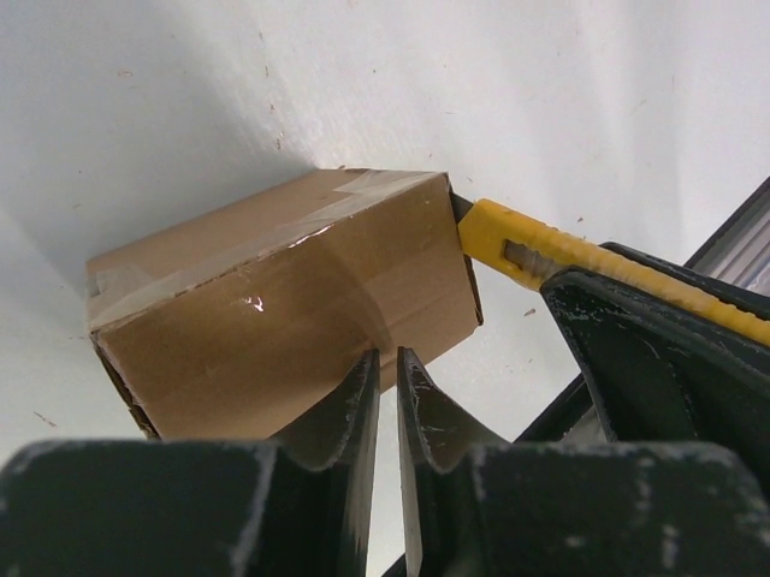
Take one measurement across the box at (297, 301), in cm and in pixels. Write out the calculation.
Actual span ≈ 10.7 cm
Endpoints: (110, 375), (457, 239)
Span in the image = √((457 − 110)² + (375 − 239)²) = 373 px
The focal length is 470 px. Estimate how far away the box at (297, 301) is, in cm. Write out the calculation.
Distance from the camera = focal length × actual span ÷ span in the image = 470 × 10.7 ÷ 373 = 13.5 cm
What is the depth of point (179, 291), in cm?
11.7
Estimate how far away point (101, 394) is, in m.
0.205
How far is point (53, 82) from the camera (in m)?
0.171
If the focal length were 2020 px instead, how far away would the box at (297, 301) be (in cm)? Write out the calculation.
Distance from the camera = focal length × actual span ÷ span in the image = 2020 × 10.7 ÷ 373 = 57.9 cm
